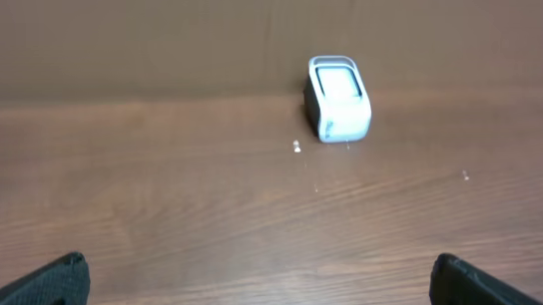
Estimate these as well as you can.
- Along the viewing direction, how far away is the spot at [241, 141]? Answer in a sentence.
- The distance from the camera to the spot at [241, 141] comes out to 53.5 cm.
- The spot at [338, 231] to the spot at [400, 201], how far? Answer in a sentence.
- Measured in 3D, the distance from the spot at [338, 231] to the spot at [400, 201] is 11.6 cm.
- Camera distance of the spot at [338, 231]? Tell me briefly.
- The depth of the spot at [338, 231] is 42.7 cm.
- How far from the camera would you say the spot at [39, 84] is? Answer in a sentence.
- Seen from the camera, the spot at [39, 84] lies at a depth of 55.9 cm.
